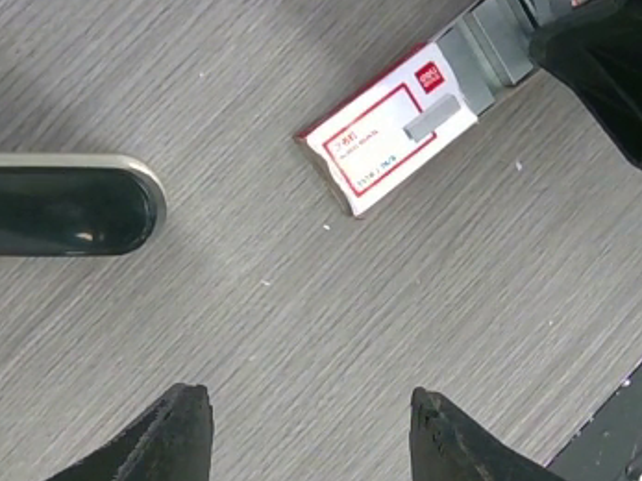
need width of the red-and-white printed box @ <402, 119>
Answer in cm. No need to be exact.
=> around 4 cm
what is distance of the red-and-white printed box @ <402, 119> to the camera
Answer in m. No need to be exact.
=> around 0.29 m
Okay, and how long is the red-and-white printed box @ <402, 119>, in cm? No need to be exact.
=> around 7 cm
